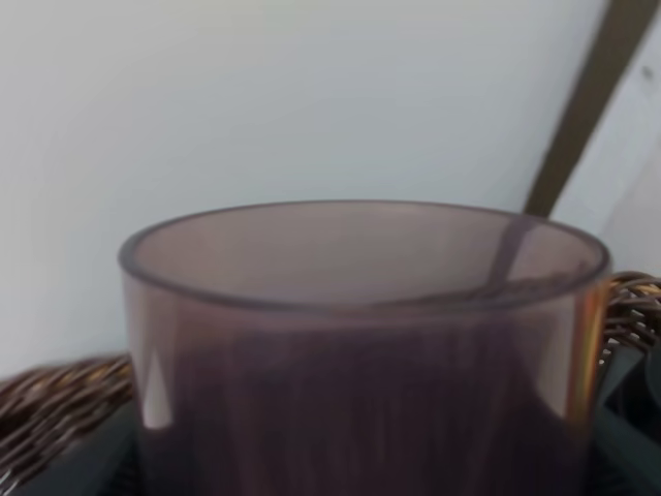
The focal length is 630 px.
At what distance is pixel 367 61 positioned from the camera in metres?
0.354

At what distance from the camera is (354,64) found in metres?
0.351

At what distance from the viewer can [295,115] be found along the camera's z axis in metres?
0.354

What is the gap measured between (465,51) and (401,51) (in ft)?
0.151

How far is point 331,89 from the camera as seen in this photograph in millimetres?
354

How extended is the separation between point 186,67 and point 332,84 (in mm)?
84

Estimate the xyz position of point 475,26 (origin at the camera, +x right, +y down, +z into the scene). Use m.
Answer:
(0.086, -0.129, 0.373)

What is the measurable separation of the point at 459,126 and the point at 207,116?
173 mm

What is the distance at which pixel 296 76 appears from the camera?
33.9cm

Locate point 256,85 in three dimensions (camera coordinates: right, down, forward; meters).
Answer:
(-0.038, -0.084, 0.331)

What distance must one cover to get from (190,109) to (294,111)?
0.060 meters

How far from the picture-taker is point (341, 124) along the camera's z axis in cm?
37.2

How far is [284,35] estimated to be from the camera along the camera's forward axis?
321 mm

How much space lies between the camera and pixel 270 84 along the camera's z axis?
0.334m

